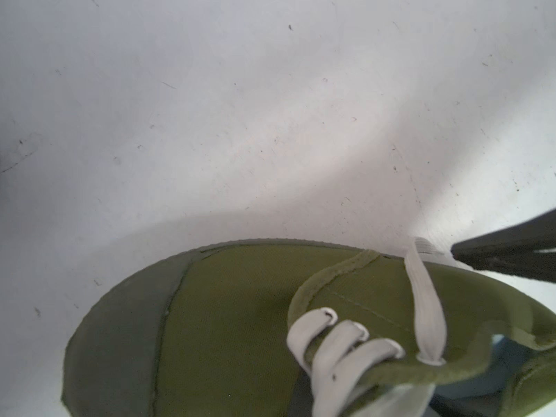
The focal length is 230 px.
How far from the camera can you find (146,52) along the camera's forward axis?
0.159m

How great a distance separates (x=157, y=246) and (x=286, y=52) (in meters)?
0.146

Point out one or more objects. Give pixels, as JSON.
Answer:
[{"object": "blue-grey insole", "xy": [507, 360]}]

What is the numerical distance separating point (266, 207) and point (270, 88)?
0.076 metres

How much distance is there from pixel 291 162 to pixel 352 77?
2.82 inches

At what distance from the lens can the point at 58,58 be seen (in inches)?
6.16

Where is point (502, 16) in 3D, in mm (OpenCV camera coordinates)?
(178, -144, 173)

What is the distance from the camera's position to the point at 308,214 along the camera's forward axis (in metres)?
0.157

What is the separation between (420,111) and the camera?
0.539ft

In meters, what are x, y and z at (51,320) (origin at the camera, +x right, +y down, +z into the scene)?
(-0.129, 0.061, 0.147)

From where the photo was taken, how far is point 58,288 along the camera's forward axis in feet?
0.486

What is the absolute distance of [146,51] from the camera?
0.522 feet

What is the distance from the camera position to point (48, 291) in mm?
148

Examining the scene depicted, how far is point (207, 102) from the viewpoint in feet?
0.521

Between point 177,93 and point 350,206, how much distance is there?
0.132 m
